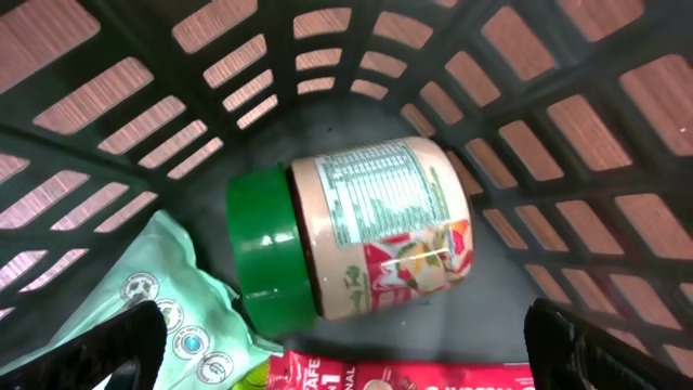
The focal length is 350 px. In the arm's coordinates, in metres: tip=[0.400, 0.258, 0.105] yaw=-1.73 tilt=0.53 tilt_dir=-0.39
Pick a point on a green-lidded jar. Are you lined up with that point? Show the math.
Green-lidded jar: at (357, 244)
Where the gripper would land: (336, 302)
Offset right in the image ~ 0.006 m
Offset up in the image ~ 0.020 m
Image right, in the arm's axes = (cos(yaw), sin(yaw)) = (cos(-1.73), sin(-1.73)) = (-0.159, -0.987)
Image up, in the arm's axes = (-sin(yaw), cos(yaw)) = (0.987, -0.159)
Move = offset right * image right + offset up * image up = 0.006 * (-0.159, -0.987) + 0.020 * (0.987, -0.159) = (0.019, -0.009) m
Goal = tip + move = (0.400, 0.258) + (0.019, -0.009) = (0.419, 0.249) m
Distance to move = sqrt(0.019**2 + (-0.009)**2) = 0.021 m
Lined up (within 0.02 m)? 0.021 >= 0.02, so no
